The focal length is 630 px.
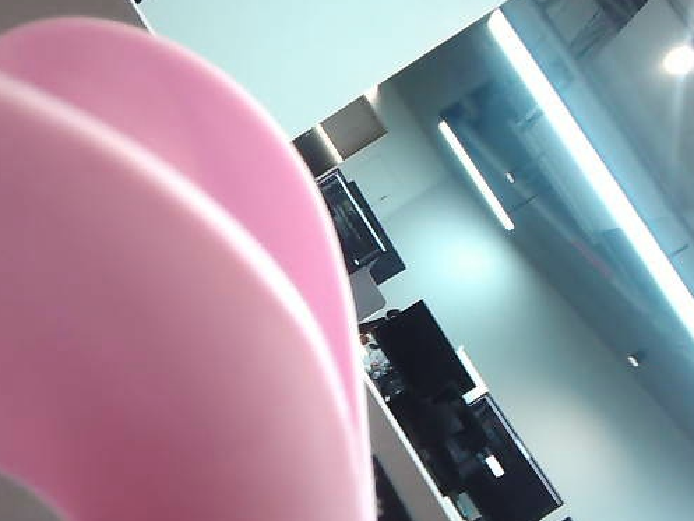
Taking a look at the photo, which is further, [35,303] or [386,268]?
[386,268]

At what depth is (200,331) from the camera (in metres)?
0.07

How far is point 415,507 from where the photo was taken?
48.0 cm

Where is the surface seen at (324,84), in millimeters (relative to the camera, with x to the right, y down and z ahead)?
(-77, -606, 2163)

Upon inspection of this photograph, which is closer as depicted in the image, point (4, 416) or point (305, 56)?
point (4, 416)

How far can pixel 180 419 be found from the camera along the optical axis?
7.3 centimetres

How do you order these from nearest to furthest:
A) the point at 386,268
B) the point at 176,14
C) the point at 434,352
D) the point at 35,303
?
the point at 35,303
the point at 176,14
the point at 434,352
the point at 386,268

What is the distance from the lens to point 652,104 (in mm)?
3408

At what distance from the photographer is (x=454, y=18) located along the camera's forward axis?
2221mm

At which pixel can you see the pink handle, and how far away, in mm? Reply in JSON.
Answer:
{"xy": [87, 296], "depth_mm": 69}

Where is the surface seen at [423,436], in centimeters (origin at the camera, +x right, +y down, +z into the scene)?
(31.0, 71.1, 261.1)

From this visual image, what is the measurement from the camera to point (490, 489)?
362.2cm

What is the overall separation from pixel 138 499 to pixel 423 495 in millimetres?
438

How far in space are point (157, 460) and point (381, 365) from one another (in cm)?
393.3

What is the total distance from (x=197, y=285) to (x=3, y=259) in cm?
2.0

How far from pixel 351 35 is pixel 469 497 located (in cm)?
267.6

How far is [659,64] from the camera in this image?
3225 millimetres

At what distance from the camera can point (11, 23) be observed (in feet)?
1.66
